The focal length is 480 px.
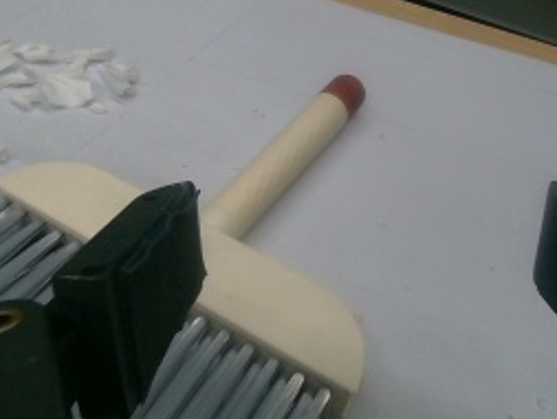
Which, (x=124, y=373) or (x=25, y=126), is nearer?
(x=124, y=373)

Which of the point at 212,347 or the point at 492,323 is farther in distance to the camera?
the point at 492,323

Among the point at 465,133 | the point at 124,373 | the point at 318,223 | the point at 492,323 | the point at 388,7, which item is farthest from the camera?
the point at 388,7

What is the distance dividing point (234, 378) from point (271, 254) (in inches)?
2.60

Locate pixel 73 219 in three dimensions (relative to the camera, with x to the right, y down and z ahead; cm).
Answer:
(-7.6, 0.4, 18.8)

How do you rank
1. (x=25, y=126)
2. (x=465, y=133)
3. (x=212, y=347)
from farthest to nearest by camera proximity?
1. (x=465, y=133)
2. (x=25, y=126)
3. (x=212, y=347)

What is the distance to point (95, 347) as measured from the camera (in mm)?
71

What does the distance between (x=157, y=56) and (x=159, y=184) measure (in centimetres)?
11.8

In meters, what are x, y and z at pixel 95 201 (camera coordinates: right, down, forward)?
(-0.071, -0.003, 0.196)

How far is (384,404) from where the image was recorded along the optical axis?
16.8 cm

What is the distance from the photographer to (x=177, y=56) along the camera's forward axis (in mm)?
316

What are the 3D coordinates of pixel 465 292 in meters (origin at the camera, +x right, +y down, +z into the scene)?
(0.083, 0.036, 0.204)

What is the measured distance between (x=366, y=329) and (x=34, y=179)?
5.73 inches

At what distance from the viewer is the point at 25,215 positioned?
19.6 centimetres

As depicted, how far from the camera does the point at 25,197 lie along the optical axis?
0.195 meters

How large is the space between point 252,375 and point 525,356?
0.111 meters

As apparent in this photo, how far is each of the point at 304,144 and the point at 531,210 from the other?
0.127 meters

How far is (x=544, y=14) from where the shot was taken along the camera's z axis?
1.442 m

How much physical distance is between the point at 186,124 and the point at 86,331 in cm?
20.9

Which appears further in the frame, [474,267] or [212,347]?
[474,267]

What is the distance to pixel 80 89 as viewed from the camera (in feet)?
0.902

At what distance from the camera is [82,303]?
69mm

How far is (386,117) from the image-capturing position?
11.43 inches
